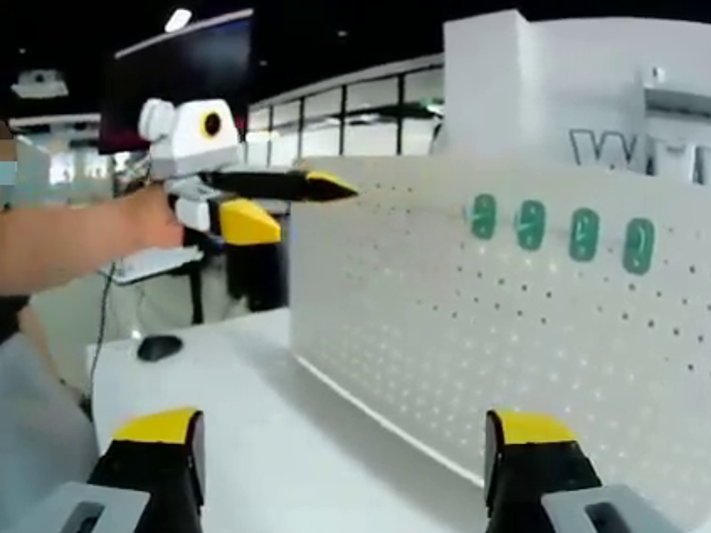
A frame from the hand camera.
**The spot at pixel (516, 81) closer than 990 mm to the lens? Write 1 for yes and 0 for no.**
0

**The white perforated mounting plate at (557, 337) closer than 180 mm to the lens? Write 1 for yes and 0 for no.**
0

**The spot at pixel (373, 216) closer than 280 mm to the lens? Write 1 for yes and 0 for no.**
0

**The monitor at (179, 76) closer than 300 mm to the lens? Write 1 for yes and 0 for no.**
0

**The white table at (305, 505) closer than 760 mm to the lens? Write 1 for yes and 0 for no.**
1

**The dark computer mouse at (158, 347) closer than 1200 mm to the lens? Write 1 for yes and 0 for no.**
1

